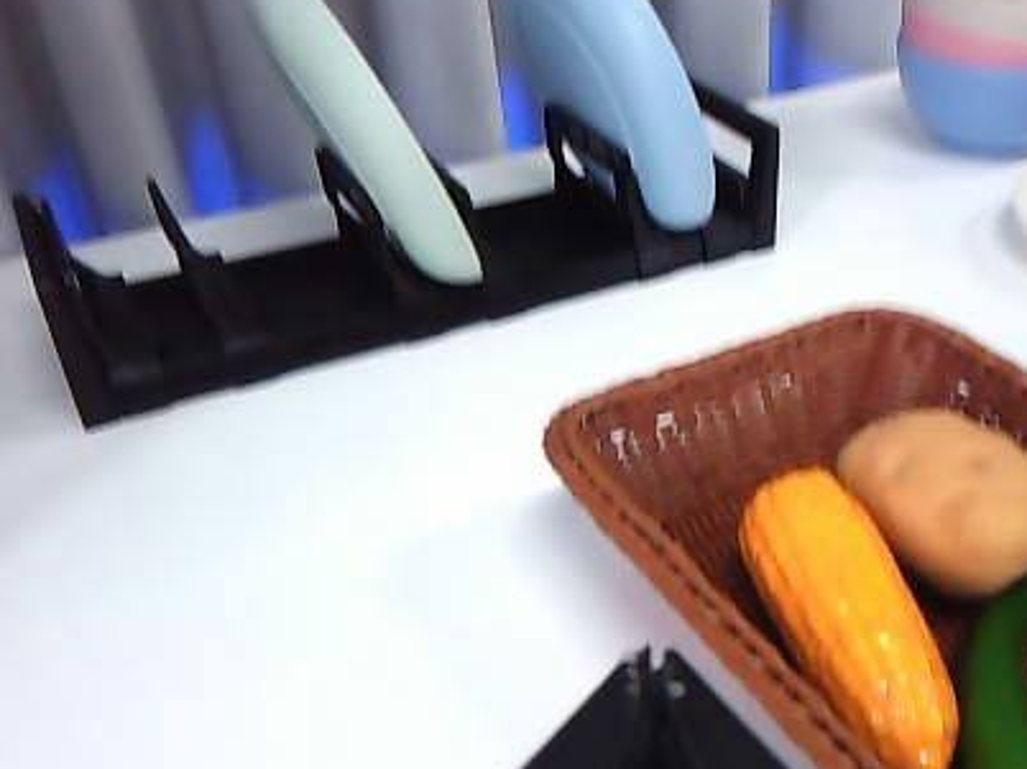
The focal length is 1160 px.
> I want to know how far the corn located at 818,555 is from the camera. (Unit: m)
0.392 m
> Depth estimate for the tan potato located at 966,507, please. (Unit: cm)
39.9 cm
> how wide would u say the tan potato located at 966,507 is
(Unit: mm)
58 mm
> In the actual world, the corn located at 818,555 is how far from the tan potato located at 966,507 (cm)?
5.5 cm
